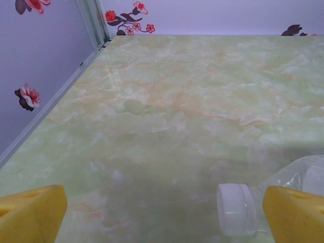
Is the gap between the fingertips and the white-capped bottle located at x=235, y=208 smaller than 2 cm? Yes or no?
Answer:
no
